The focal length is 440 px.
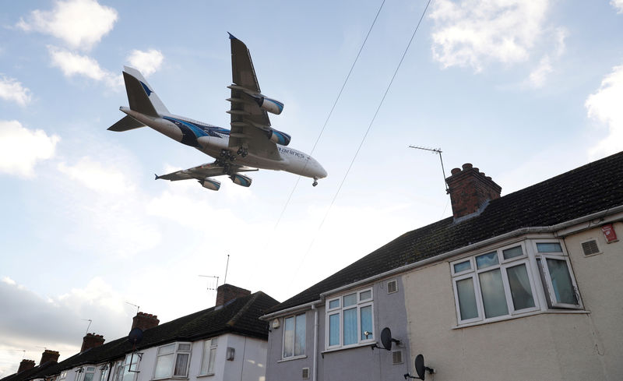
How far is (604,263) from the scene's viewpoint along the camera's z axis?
8.92 metres

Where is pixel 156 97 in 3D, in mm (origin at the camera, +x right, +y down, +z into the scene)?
(-10244, -6162, 28719)

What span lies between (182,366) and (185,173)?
12387mm

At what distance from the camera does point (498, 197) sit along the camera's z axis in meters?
14.9

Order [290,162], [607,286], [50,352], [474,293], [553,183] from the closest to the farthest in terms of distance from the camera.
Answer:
1. [607,286]
2. [474,293]
3. [553,183]
4. [290,162]
5. [50,352]

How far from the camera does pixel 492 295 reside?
396 inches

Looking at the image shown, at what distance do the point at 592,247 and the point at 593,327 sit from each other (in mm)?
1704

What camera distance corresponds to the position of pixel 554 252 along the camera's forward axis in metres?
9.71

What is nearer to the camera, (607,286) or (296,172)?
(607,286)

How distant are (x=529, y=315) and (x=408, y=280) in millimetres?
3712

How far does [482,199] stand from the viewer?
1409 centimetres

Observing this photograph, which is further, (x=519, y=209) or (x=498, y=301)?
(x=519, y=209)

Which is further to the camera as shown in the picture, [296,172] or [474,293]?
[296,172]

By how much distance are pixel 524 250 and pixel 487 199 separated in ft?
16.2

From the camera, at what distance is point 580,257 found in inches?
369

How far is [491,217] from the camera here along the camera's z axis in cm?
1261

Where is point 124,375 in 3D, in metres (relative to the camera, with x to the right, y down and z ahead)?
(-10.17, 10.02, 23.64)

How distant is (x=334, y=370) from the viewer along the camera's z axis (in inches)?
515

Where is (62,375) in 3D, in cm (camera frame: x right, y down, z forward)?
(-1823, 1358, 3191)

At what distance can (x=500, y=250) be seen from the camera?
33.7ft

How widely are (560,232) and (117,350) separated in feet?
91.7

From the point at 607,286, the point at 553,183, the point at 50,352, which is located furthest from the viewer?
the point at 50,352

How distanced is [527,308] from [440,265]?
8.68ft
